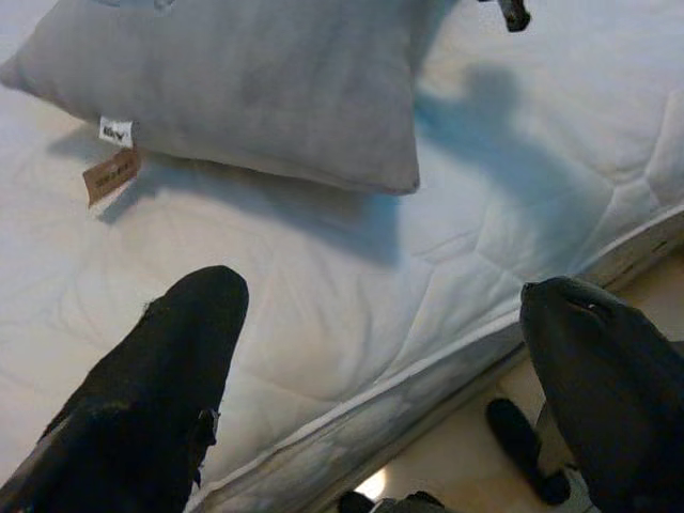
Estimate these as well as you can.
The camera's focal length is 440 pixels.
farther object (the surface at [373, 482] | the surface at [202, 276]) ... surface at [373, 482]
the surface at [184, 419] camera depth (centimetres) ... 6.9
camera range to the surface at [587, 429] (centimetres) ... 7.6
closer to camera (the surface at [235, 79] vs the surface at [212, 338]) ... surface at [212, 338]
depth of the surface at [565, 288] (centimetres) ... 8.8
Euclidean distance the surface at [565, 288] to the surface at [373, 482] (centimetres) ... 80.6
